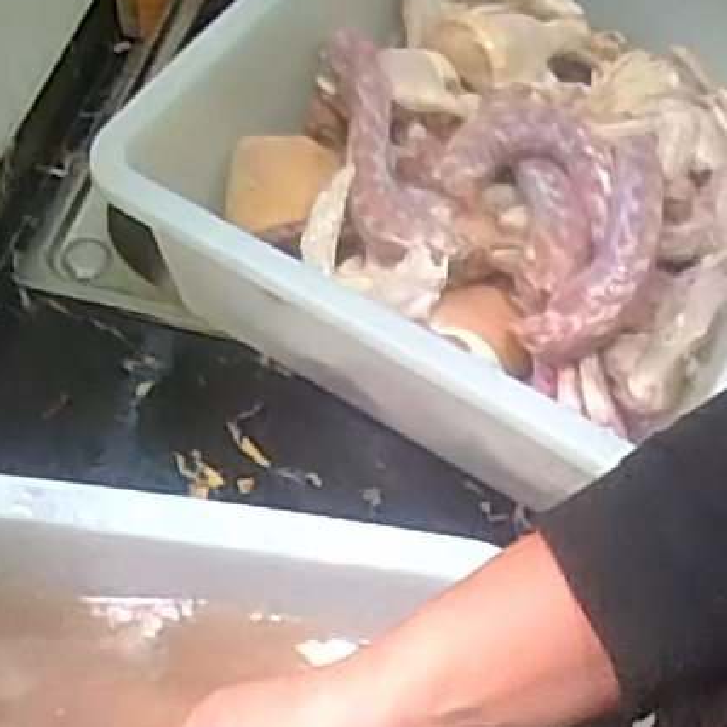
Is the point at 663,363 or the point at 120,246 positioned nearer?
the point at 663,363

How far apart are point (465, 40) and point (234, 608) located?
1.475 ft

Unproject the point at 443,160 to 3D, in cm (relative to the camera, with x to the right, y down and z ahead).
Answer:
(5.0, -12.8, 69.0)

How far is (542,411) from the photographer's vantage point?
55.0 centimetres

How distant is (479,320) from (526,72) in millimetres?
241

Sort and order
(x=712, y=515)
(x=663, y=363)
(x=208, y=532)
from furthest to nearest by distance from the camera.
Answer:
(x=663, y=363), (x=208, y=532), (x=712, y=515)

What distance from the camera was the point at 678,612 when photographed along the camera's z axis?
1.205ft

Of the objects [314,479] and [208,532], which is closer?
[208,532]

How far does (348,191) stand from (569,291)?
0.537 feet

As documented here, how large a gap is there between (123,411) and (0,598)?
0.602 feet

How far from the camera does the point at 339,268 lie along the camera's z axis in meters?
0.718

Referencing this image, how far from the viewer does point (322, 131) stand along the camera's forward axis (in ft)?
2.533

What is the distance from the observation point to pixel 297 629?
543 mm

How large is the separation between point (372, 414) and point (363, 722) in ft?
1.093

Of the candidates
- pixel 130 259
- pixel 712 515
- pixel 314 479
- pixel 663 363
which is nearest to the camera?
pixel 712 515

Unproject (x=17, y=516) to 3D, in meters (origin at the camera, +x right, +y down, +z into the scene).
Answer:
(-0.156, 0.069, 0.500)

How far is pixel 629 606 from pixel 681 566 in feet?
0.072

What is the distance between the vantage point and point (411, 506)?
27.26 inches

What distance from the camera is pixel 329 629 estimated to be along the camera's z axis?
21.12 inches

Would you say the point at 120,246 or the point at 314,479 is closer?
the point at 314,479

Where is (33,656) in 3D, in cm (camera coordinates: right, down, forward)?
(-15.9, 14.0, 53.5)

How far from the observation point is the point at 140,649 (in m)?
0.542
